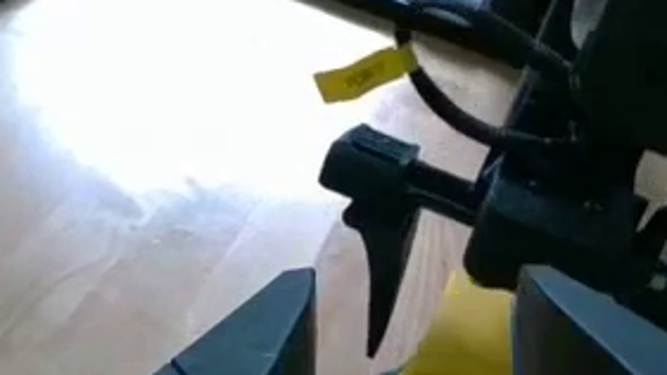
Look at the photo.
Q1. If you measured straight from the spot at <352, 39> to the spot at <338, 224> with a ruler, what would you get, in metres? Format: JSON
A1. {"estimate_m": 0.239}

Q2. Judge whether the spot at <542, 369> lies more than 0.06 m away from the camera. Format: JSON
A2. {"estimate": true}

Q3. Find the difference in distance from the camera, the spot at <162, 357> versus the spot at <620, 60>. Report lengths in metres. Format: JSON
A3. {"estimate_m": 0.154}

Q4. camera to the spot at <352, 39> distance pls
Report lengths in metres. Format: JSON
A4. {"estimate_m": 0.657}

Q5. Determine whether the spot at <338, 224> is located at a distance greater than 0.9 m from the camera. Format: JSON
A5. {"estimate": false}

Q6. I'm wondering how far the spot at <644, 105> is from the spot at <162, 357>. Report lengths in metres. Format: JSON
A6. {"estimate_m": 0.250}

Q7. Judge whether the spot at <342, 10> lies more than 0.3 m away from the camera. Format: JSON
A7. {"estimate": true}

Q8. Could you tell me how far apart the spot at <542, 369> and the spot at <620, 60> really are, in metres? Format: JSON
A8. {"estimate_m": 0.144}

